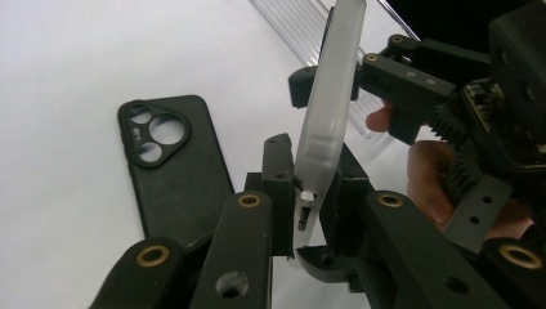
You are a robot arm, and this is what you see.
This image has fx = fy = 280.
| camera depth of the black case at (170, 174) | 23.0 cm |
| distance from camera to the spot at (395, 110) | 16.0 cm |
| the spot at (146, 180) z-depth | 22.1 cm |
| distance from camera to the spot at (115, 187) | 22.1 cm |
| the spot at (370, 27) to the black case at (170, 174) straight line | 36.4 cm |
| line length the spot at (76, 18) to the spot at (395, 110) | 29.3 cm |
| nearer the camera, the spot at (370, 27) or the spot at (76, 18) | the spot at (76, 18) |
